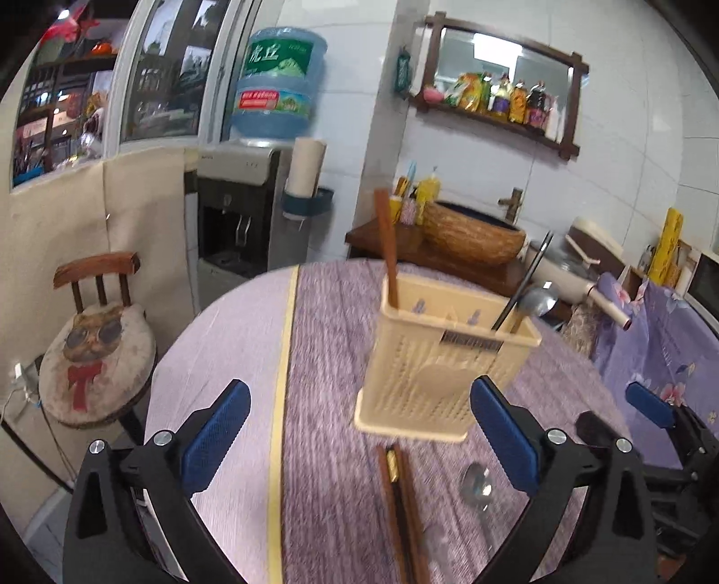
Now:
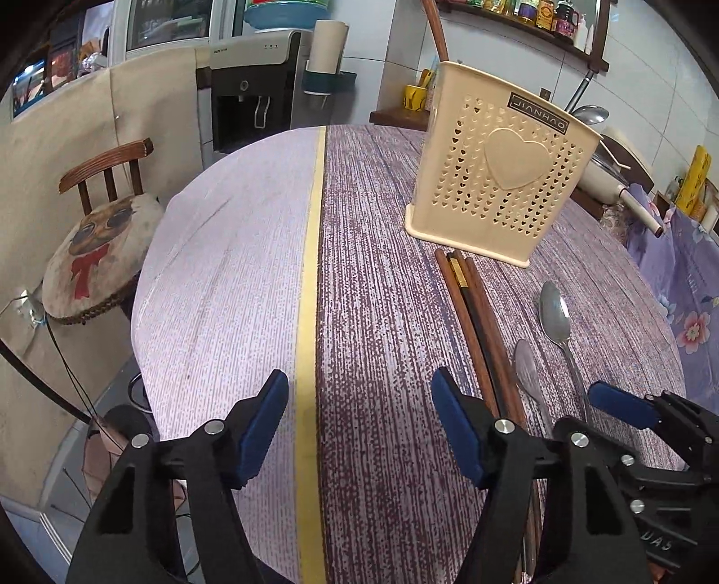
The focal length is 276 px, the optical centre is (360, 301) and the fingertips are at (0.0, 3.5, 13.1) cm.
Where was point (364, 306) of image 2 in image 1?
[314, 500]
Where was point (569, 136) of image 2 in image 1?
[501, 353]
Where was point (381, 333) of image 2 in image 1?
[325, 519]
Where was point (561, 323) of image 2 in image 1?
[479, 498]
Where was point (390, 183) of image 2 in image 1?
[348, 361]
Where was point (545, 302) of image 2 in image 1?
[467, 485]
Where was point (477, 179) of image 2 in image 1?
[411, 394]
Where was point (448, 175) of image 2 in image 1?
[386, 393]
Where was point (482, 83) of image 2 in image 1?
[417, 328]
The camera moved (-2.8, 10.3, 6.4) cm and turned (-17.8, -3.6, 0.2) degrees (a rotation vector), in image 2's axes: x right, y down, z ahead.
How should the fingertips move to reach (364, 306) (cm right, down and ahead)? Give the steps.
In image 1: (314, 500)
Lens distortion: too large to triangulate
Estimated depth ≈ 17.5 cm
Right of the camera = (x − centre x) × depth ÷ focal length = (364 − 360) × 17.5 ÷ 276 = 0.3 cm
Down from the camera = (y − centre y) × depth ÷ focal length = (306 − 301) × 17.5 ÷ 276 = 0.3 cm
Offset = (right, down, depth) − fingertips = (0.3, 0.3, 17.5) − (0.0, 3.5, 13.1) = (0.3, -3.2, 4.4) cm
Is that point where the fingertips would close? no
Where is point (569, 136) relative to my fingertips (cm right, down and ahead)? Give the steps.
In image 1: (501, 353)
Lens distortion: too large to triangulate
Estimated depth ≈ 13.3 cm
Right of the camera ≈ 15.7 cm
Down from the camera ≈ -12.3 cm
Offset = (right, down, depth) − fingertips = (15.7, -12.3, 13.3) − (0.0, 3.5, 13.1) = (15.7, -15.8, 0.2) cm
Is that point where the fingertips would close? no
